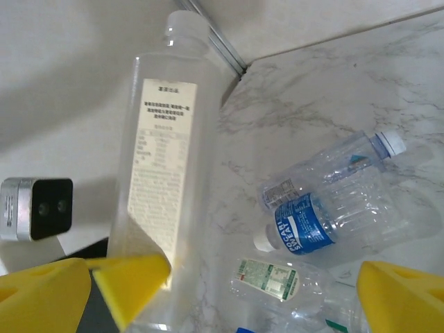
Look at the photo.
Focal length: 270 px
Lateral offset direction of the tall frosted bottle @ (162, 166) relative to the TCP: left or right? Left.
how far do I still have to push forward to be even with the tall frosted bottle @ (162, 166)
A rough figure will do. 8 centimeters.
